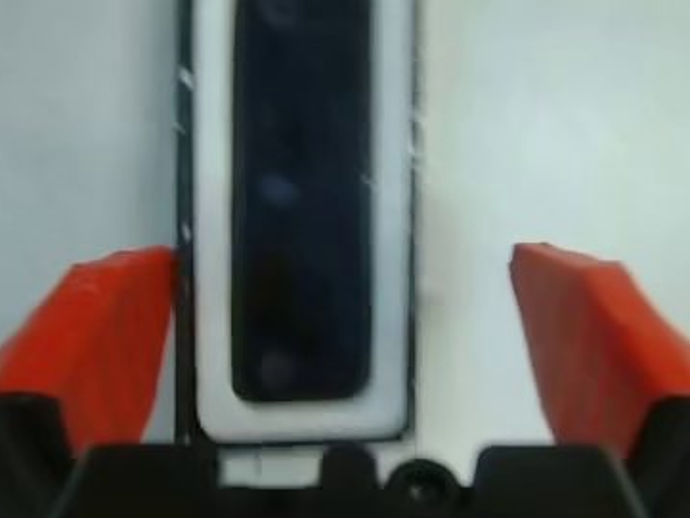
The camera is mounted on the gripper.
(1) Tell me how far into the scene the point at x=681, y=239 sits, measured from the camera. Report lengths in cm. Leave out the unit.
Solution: 14.0
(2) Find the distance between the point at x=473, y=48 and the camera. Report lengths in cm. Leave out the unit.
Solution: 13.8
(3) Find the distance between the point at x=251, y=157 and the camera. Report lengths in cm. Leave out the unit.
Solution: 11.1
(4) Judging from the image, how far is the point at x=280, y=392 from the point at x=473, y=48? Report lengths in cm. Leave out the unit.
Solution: 9.1
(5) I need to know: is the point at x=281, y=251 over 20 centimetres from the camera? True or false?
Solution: False
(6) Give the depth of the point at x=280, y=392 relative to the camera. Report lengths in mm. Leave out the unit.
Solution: 109
